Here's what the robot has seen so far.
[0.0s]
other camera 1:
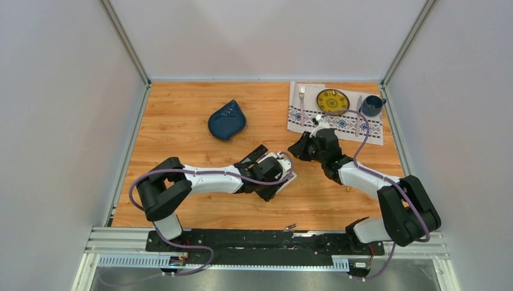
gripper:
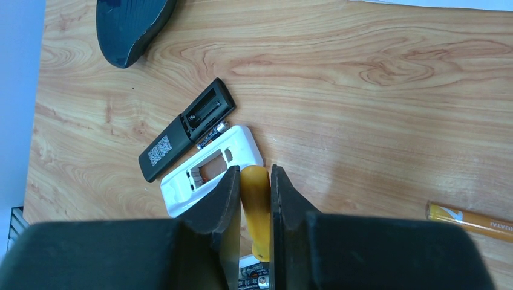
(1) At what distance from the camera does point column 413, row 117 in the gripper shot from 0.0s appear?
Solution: The depth is 173 mm.
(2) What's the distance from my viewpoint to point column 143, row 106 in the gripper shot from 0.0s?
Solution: Looks like 343 mm.
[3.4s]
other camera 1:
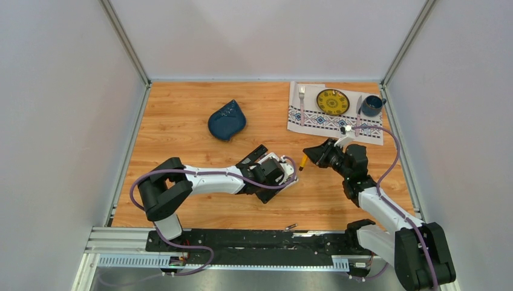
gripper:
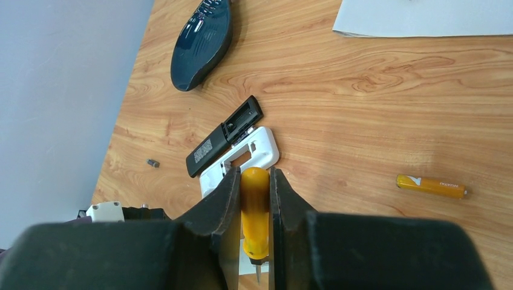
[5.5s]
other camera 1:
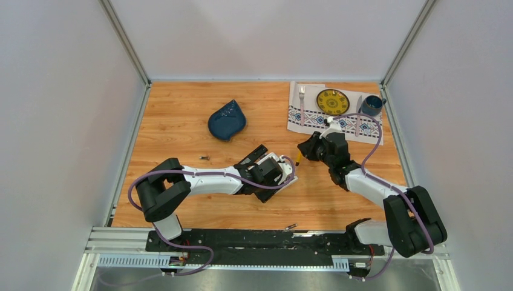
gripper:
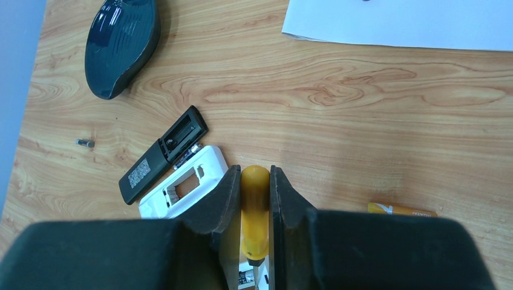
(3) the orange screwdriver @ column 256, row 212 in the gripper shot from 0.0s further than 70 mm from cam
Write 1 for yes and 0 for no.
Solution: 1
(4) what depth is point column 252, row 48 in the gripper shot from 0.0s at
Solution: Roughly 248 mm.
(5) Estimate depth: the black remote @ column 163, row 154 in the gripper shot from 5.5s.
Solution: Looks like 302 mm.
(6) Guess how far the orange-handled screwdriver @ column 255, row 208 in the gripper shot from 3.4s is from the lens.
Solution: Estimated at 132 mm.
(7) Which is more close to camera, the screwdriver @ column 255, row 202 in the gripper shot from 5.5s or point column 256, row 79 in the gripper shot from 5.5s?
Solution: Looks like the screwdriver @ column 255, row 202 in the gripper shot from 5.5s.
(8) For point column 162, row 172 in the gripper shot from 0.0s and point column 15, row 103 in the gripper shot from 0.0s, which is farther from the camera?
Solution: I'd go with point column 15, row 103 in the gripper shot from 0.0s.
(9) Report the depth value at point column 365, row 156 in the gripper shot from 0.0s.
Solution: The camera is 189 mm from point column 365, row 156 in the gripper shot from 0.0s.
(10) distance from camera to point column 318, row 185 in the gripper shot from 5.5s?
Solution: Roughly 217 mm.
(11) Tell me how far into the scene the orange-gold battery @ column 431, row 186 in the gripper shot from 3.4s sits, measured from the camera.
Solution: That's 187 mm.
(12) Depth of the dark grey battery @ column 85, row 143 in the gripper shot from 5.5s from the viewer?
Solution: 411 mm or so.
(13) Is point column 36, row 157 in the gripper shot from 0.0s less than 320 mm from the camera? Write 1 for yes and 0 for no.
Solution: 0
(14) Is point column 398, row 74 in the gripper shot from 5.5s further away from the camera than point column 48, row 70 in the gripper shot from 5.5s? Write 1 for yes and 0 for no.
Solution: 0
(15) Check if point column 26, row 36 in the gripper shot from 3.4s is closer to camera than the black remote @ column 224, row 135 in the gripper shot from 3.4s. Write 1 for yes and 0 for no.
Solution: 0
